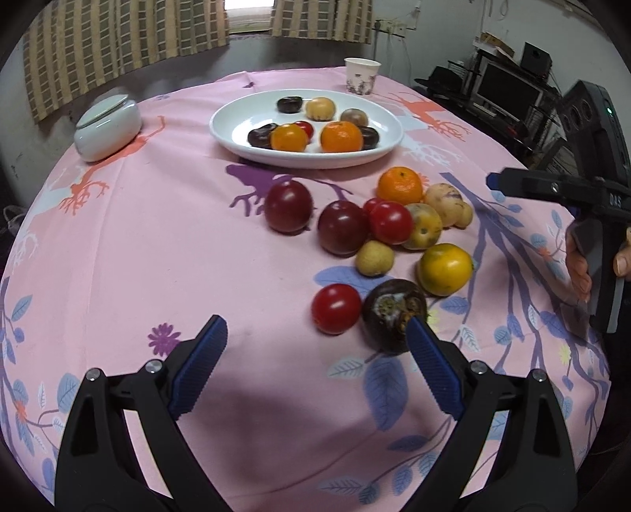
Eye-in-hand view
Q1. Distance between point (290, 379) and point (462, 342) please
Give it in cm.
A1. ~12 cm

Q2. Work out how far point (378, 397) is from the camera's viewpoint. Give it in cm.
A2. ~12 cm

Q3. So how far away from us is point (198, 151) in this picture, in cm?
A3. ~26 cm

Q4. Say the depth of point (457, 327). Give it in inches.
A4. ~6 in

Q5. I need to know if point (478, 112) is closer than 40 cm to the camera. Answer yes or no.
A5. No

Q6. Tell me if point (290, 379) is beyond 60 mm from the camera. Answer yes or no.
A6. Yes

